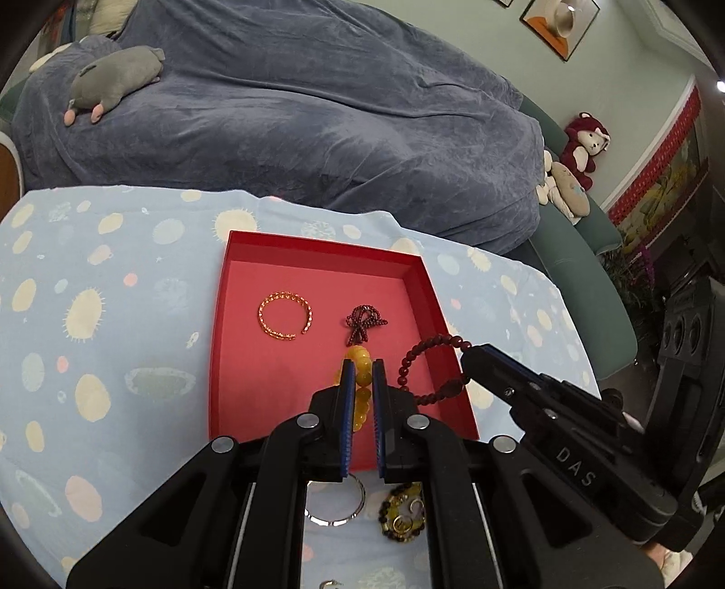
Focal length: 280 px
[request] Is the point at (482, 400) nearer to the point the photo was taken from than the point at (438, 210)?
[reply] Yes
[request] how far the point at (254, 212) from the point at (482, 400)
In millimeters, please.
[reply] 406 millimetres
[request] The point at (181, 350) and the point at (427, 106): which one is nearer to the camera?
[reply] The point at (181, 350)
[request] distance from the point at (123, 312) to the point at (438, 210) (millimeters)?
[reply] 951 millimetres
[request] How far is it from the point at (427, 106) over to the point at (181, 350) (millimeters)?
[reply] 1278 millimetres
